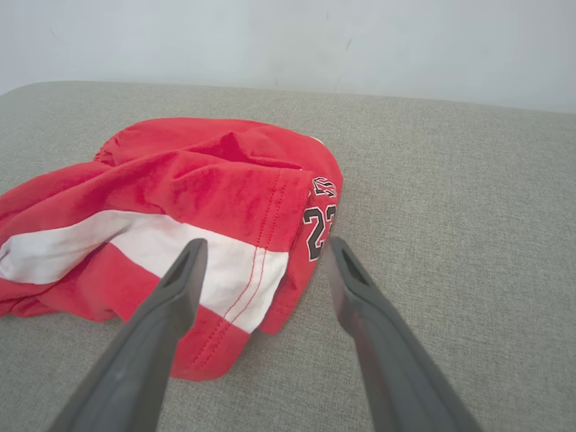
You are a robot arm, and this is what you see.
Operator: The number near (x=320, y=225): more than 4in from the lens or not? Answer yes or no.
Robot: yes
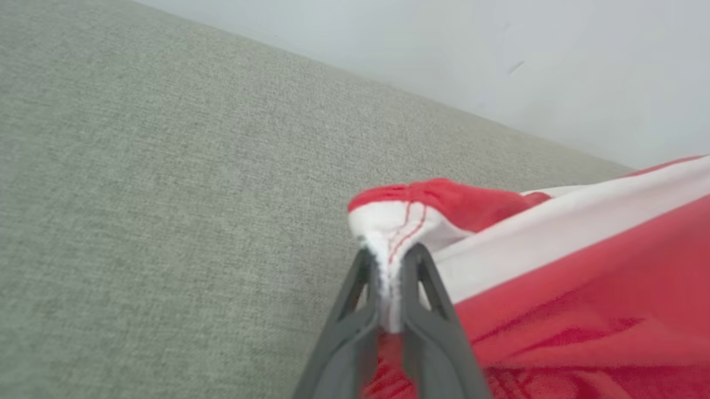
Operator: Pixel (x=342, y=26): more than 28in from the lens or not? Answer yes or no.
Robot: no
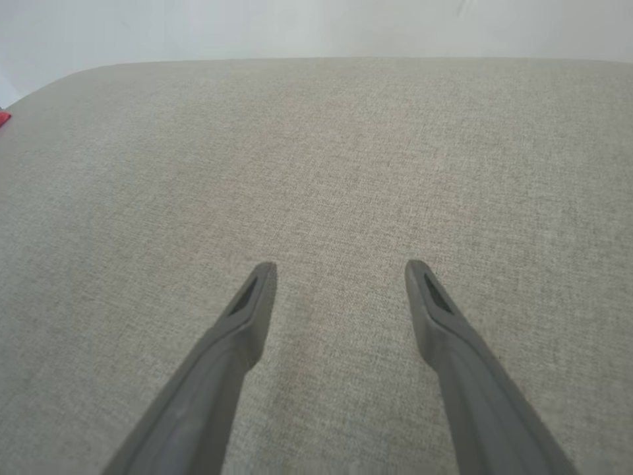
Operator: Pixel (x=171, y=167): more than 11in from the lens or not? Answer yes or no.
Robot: no
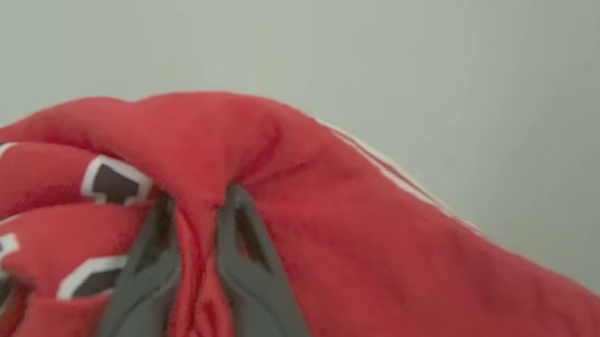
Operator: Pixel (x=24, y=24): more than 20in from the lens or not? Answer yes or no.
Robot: no
